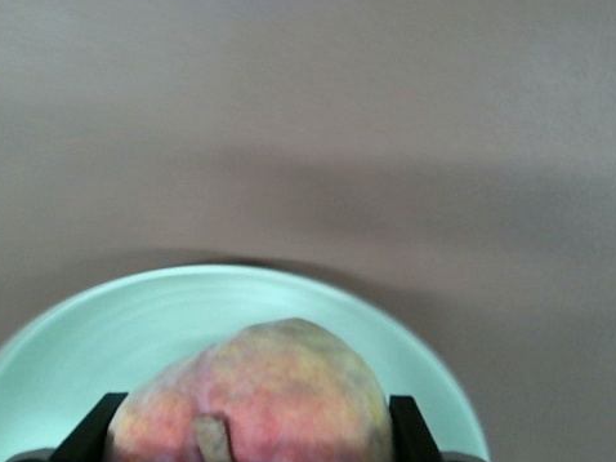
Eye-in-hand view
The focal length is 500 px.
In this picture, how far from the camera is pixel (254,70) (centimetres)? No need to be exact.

Its depth is about 19 centimetres.

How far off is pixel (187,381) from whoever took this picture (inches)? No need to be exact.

Somewhere near 5 inches.

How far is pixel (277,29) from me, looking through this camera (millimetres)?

About 191 millimetres.

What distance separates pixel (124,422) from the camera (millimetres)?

I'd say 126 millimetres.

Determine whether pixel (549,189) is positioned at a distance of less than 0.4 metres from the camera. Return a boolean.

true

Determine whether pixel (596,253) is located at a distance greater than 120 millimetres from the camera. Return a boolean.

true

